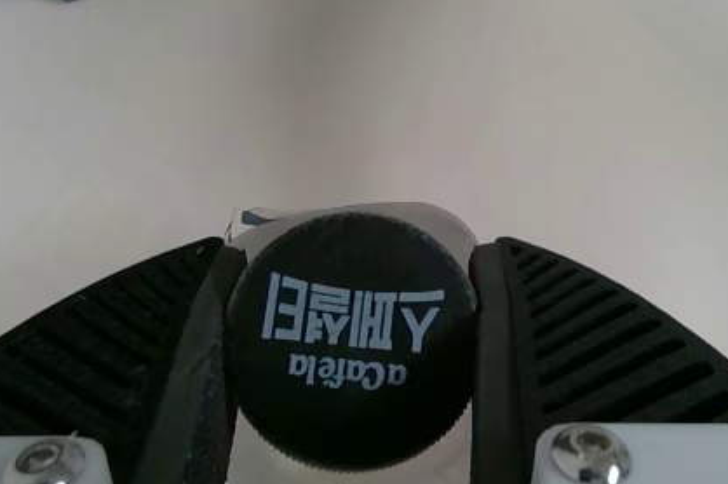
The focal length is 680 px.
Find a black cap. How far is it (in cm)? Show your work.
Location: (349, 338)
Opposite edges: (350, 213), (350, 469)
Apparent size = 469 - 213 = 256 px
Actual size ≈ 3.9 cm
Distance = focal length · actual size / apparent size = 680 · 3.9 / 256 = 10.4 cm
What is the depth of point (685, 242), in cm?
36.0
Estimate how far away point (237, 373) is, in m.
0.103
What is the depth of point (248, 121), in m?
0.350
